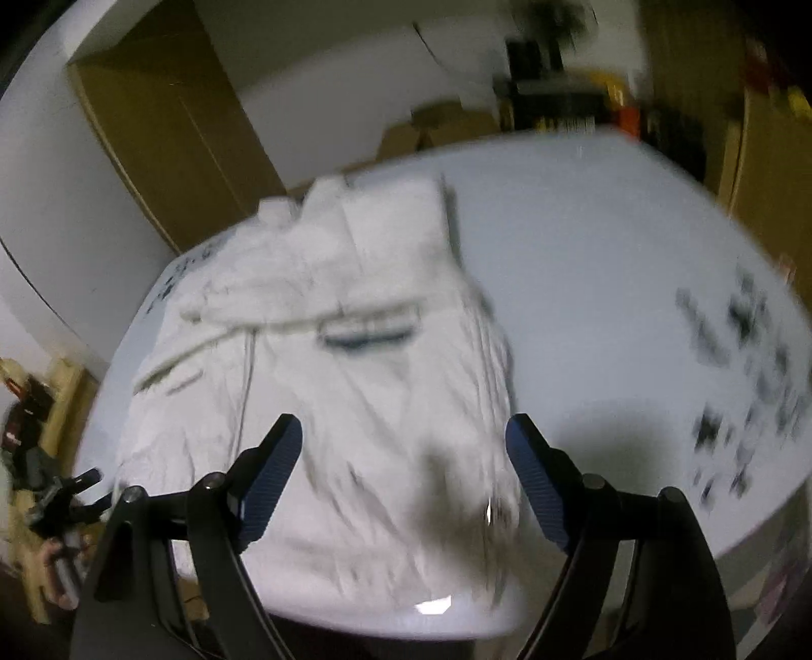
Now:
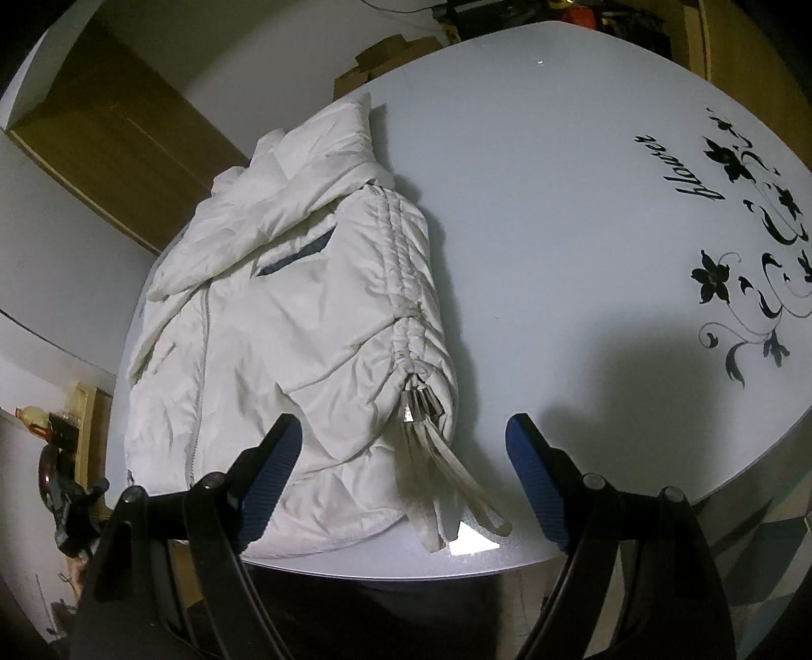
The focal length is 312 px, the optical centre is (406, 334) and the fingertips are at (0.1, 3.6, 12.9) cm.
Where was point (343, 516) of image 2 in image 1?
[412, 590]
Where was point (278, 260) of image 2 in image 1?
[348, 337]
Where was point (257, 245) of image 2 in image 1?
[329, 316]
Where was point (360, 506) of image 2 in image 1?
[426, 582]
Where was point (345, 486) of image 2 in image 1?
[417, 567]
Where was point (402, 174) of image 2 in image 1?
[476, 277]
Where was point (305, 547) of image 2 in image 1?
[369, 610]
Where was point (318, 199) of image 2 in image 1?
[406, 295]
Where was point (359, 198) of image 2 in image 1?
[453, 313]
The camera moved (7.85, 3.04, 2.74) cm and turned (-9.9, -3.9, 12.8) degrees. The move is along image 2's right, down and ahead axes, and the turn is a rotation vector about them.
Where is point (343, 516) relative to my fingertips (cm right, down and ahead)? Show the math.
Match in image 1: (412, 590)
Lens distortion: too large to triangulate
Depth by eye ≈ 13.6 cm
Right of the camera ≈ -3.2 cm
Down from the camera ≈ 9.2 cm
Offset = (right, down, depth) - fingertips = (-3.2, 9.2, 13.6) - (0.1, 3.6, 12.9) = (-3.3, 5.6, 0.7) cm
Between the fingers? no
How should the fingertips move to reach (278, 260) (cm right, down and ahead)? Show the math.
Match in image 1: (348, 337)
Lens distortion: too large to triangulate
Depth by eye ≈ 26.8 cm
Right of the camera ≈ -12.0 cm
Down from the camera ≈ -6.9 cm
Offset = (right, down, depth) - fingertips = (-12.0, -6.9, 26.8) - (0.1, 3.6, 12.9) = (-12.1, -10.5, 13.9) cm
Between the fingers? no
